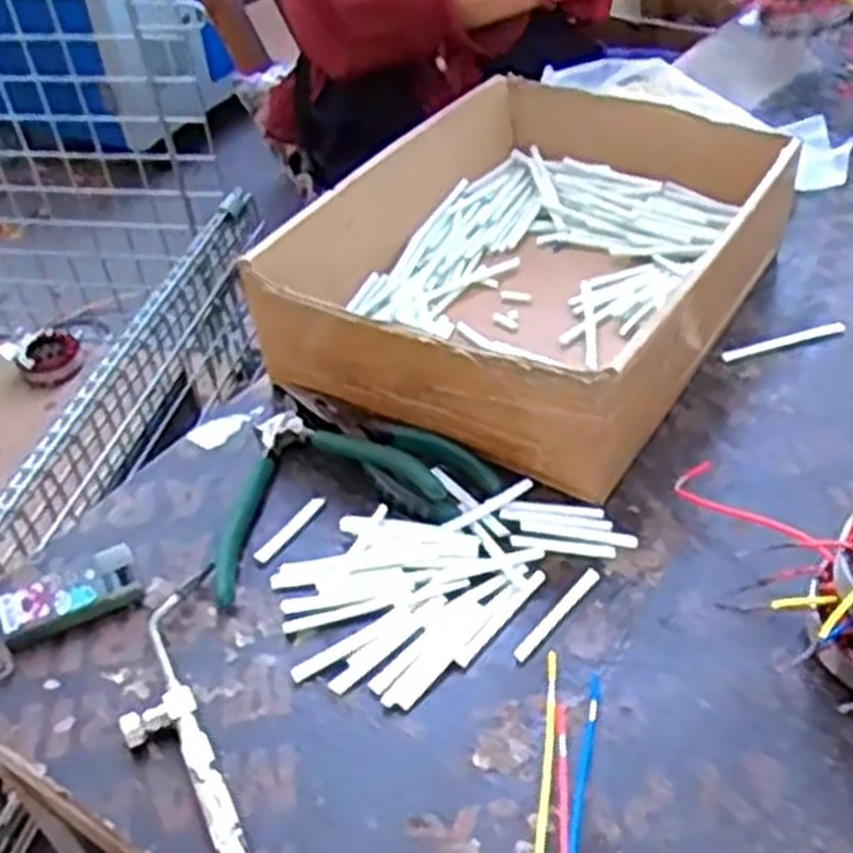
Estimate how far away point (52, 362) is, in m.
1.413
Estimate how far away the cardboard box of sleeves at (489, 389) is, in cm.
65.4
